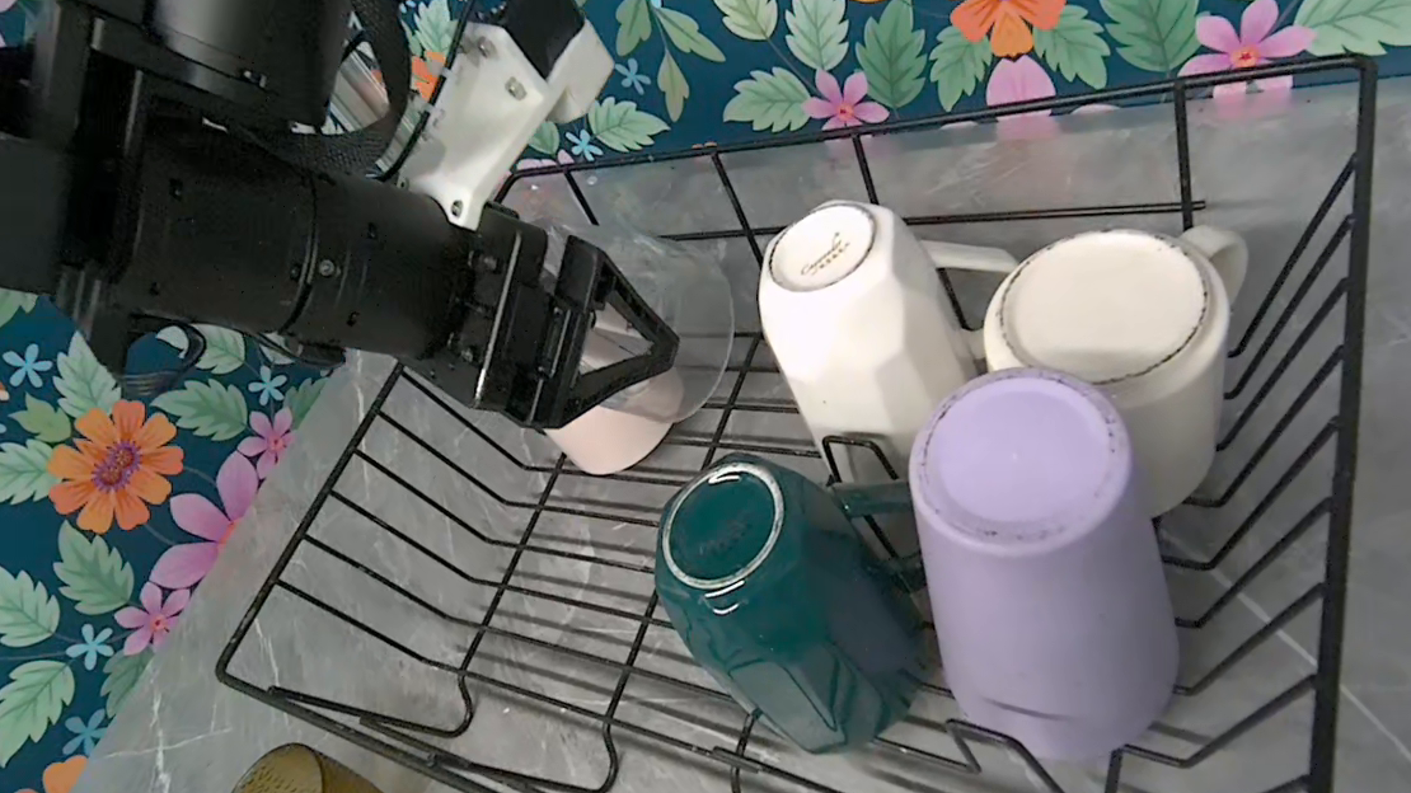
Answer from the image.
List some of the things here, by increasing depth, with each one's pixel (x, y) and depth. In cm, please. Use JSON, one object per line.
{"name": "purple mug", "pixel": [1053, 614], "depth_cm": 25.1}
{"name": "dark green mug", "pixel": [765, 576], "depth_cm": 28.5}
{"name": "white mug", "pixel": [1142, 318], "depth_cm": 30.2}
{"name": "white mug", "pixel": [861, 325], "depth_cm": 33.6}

